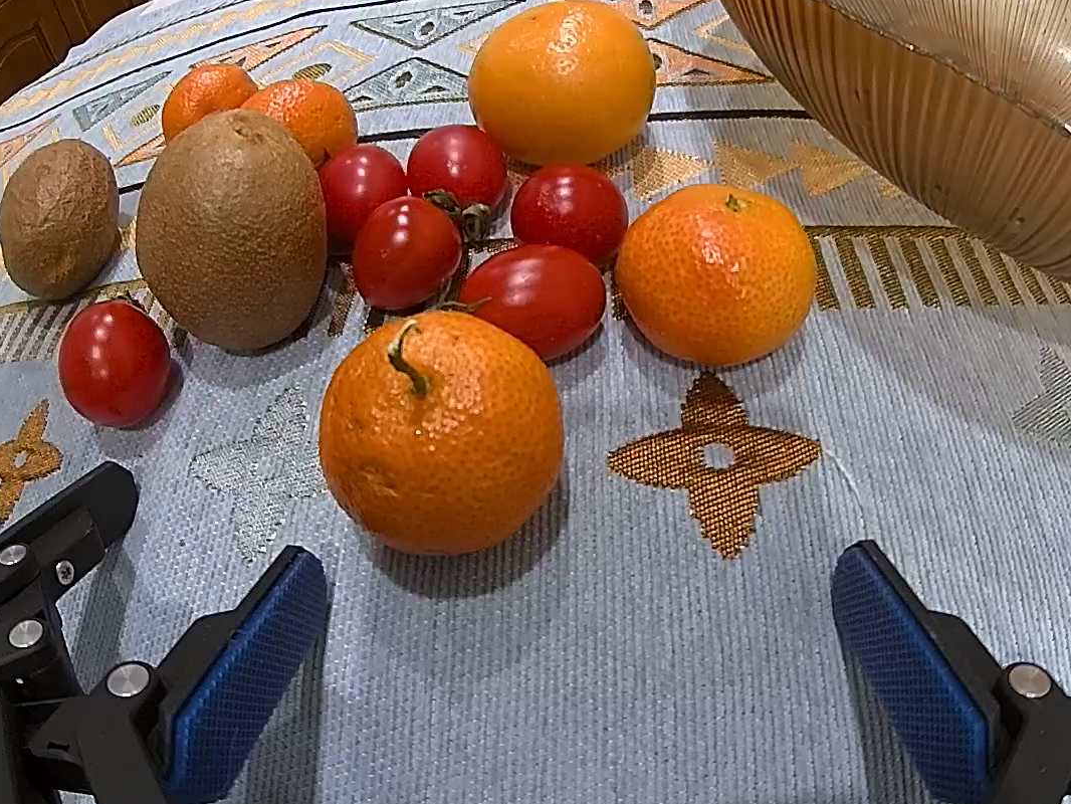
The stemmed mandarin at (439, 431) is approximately 4.3 cm in width.
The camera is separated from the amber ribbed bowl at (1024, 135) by 8.4 cm.
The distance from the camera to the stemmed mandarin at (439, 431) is 9.6 cm.
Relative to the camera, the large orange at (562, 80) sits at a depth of 15.4 cm.
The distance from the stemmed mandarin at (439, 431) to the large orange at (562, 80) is 10.7 cm.
